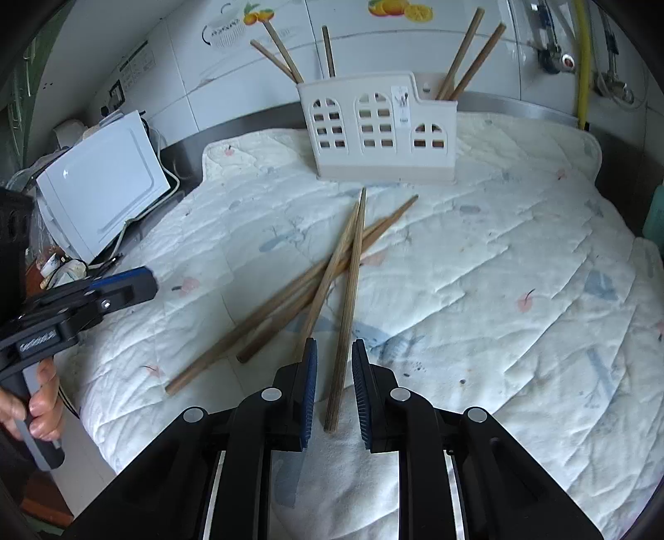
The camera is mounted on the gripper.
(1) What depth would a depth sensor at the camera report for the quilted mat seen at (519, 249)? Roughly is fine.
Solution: It's 18 centimetres away.
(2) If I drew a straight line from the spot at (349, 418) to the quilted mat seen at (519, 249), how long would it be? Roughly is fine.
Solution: Around 19 centimetres.
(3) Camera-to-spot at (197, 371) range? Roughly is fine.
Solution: 15 centimetres.
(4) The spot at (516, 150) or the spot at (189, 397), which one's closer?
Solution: The spot at (189, 397) is closer.
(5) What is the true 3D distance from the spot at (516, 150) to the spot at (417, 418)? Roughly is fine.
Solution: Best guess: 41 centimetres.
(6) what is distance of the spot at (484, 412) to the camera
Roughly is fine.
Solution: 7 centimetres or so.
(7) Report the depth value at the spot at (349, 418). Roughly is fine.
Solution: The depth is 12 centimetres.
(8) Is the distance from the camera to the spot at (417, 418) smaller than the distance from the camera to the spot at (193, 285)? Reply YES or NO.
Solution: YES.
